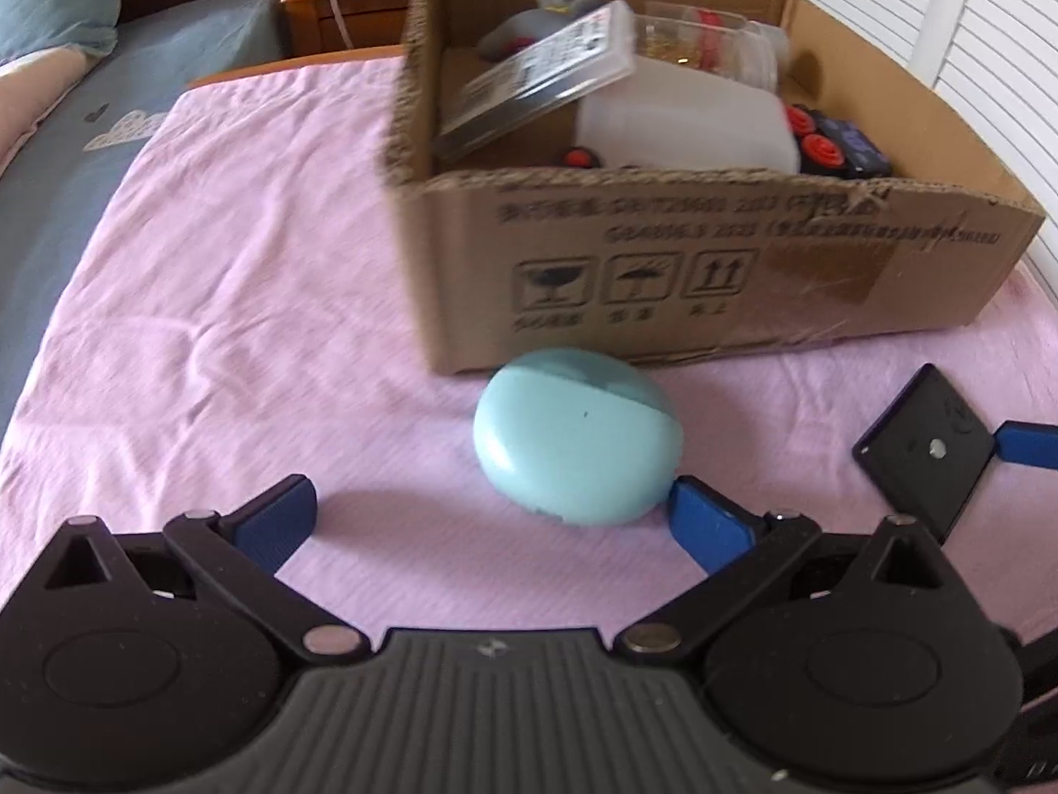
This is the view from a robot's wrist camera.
(1) Where along the depth axis is the light blue egg-shaped ball, counting from the camera? Round it. Reply in plain English.
Solution: Looks like 14 centimetres.
(2) Width of the light blue egg-shaped ball please. Round it. Reply in plain English.
Solution: About 6 centimetres across.
(3) Estimate the distance between the camera and the pink cloth. Round it. Reply in plain English.
Solution: Estimated at 18 centimetres.
